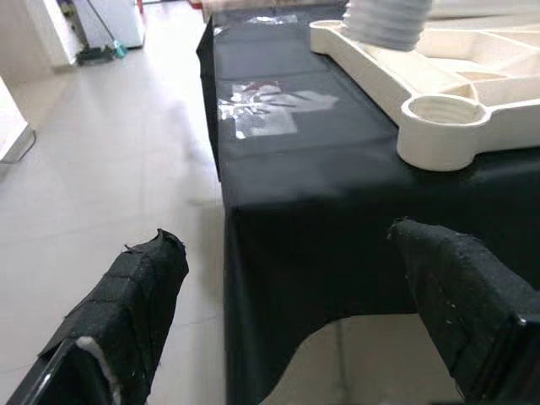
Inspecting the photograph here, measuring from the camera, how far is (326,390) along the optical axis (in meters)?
0.816

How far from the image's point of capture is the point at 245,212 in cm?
23.9

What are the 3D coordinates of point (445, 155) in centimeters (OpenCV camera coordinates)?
(12.5, -3.3, 23.8)

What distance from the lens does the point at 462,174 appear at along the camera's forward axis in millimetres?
251

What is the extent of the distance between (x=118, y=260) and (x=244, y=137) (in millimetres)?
254

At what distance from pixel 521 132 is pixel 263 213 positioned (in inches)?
8.00

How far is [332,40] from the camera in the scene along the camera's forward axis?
1.611 ft

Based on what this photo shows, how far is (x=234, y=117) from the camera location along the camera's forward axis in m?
0.360

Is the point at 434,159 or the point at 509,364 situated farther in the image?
the point at 434,159

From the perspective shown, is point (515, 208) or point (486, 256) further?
point (515, 208)

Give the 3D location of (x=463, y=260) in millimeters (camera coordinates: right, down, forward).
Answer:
(42, 12, 72)

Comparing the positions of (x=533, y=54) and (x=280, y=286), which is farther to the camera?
(x=533, y=54)

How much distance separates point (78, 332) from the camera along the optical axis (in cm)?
6.1

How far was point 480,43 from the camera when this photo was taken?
1.410 feet

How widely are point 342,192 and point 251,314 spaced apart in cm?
10.8

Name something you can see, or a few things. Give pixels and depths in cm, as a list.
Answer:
- black cloth [287,152]: 29.6 cm

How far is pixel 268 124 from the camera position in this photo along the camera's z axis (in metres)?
0.341

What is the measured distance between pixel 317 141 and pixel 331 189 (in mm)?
74
